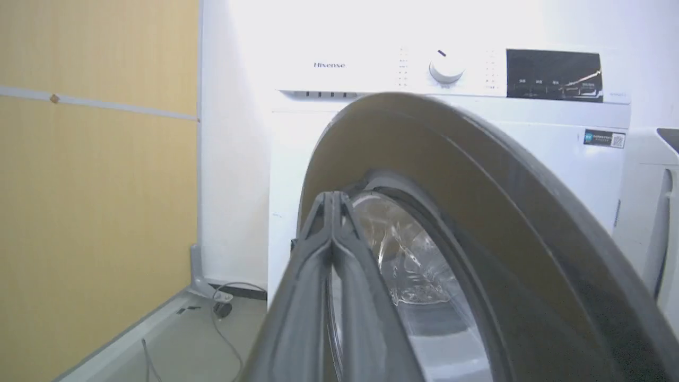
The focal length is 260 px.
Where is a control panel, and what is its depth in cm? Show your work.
Location: (551, 74)
Opposite edges: (507, 72), (602, 78)
Apparent size = √((602 - 507)² + (78 - 72)²) = 95 px
True size ≈ 15.5 cm
Distance from the camera = focal length · true size / apparent size = 260 · 15.5 / 95 = 42.4 cm
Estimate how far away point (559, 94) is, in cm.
40.3
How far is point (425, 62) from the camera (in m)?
0.435
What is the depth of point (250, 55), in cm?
99.6
